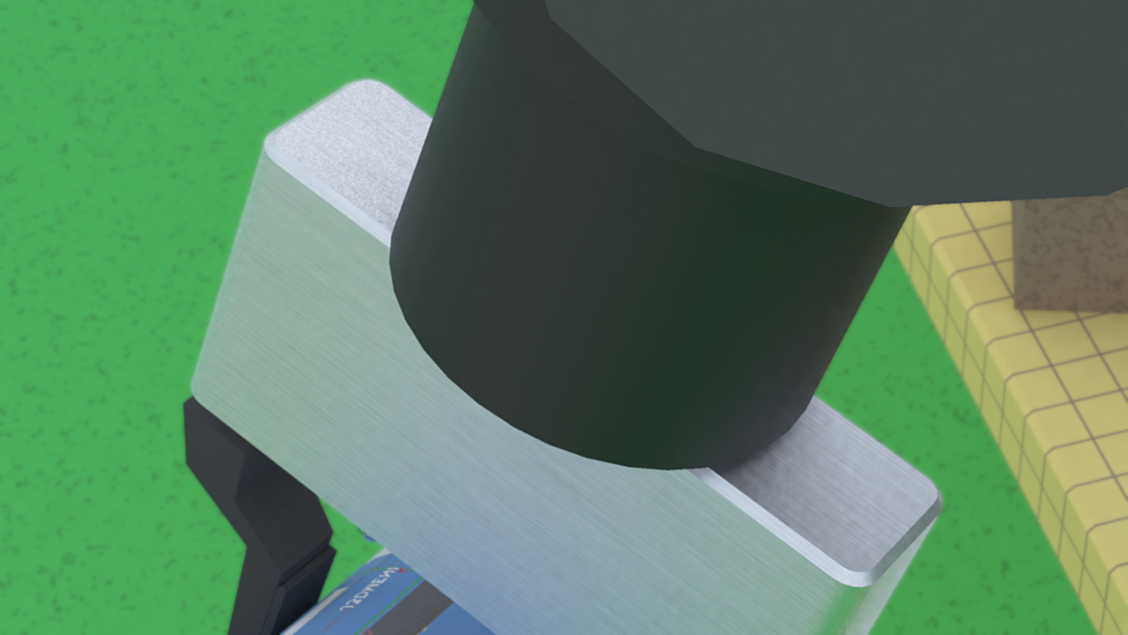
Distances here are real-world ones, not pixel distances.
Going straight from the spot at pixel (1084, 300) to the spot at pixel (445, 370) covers 0.400m.
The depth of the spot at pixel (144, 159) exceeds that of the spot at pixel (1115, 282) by 1.246m.
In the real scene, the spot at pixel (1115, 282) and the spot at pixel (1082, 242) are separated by 0.017m, point to point.
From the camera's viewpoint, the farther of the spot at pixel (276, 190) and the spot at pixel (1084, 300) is the spot at pixel (1084, 300).
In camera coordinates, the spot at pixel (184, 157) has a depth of 1.990m.
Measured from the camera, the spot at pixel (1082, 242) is 0.736m away.
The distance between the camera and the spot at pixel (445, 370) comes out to 0.383m.
